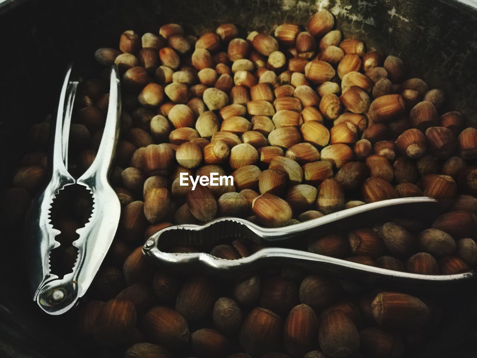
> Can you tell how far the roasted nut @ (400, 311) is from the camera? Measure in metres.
0.210 metres
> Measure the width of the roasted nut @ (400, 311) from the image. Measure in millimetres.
14 millimetres
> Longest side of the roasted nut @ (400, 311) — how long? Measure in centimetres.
2.3 centimetres
